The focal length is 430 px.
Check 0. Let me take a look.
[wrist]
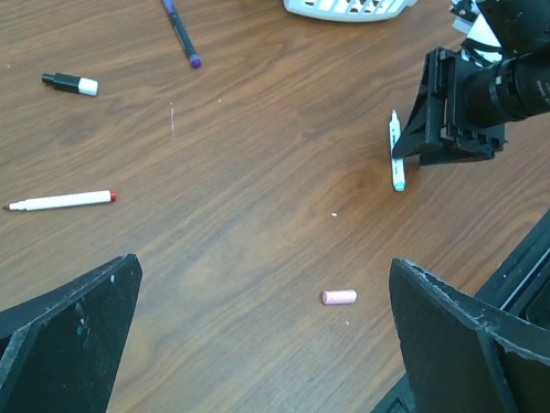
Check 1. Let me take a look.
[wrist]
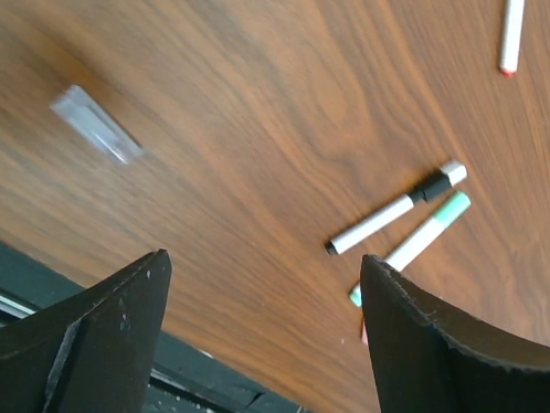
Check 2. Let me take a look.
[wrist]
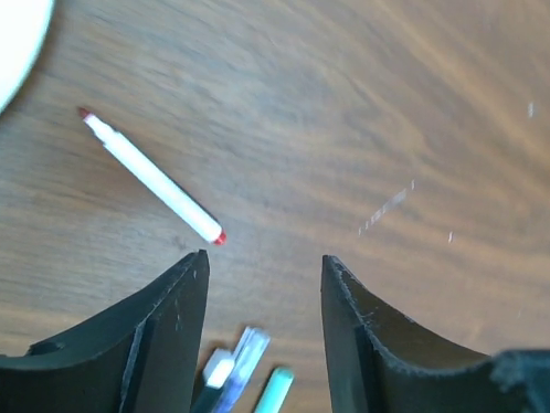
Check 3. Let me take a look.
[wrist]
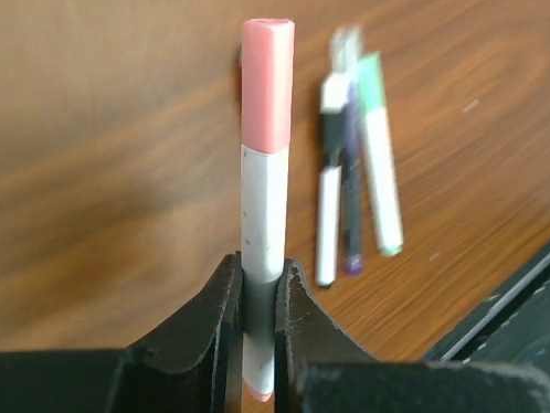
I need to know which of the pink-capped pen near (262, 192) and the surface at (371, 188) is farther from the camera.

The surface at (371, 188)

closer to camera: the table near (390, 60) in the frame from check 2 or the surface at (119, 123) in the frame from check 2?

The surface at (119, 123) in the frame from check 2

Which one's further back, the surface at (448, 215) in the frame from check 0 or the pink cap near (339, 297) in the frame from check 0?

The surface at (448, 215) in the frame from check 0

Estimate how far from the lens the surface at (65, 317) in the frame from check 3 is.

7.3 inches

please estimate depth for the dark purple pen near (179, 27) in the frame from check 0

19.0 inches

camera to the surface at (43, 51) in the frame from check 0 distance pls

16.9 inches

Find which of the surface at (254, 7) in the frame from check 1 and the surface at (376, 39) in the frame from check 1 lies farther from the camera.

The surface at (376, 39) in the frame from check 1

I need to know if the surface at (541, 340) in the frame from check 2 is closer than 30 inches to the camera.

Yes

